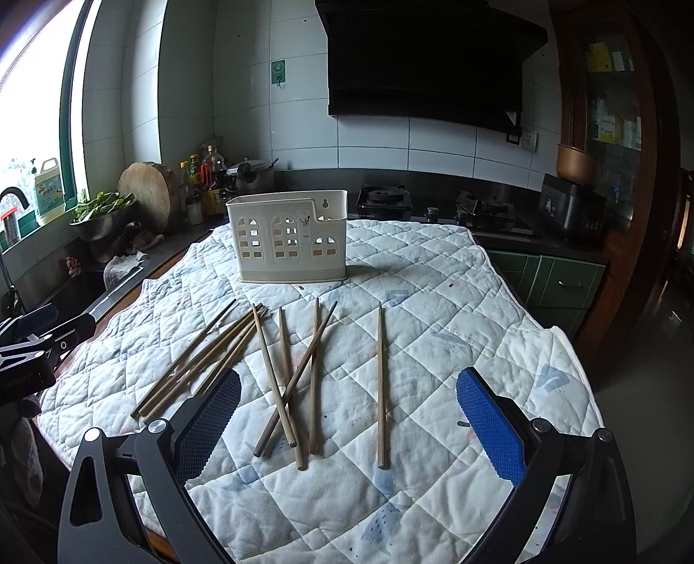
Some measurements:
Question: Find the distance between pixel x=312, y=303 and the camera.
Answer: 400 millimetres.

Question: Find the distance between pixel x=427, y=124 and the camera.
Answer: 1002 millimetres.

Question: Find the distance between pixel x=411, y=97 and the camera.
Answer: 889 millimetres.

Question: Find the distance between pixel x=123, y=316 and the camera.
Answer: 360 millimetres.

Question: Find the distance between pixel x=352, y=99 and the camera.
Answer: 926 millimetres.

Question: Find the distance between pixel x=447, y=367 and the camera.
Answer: 284 millimetres.

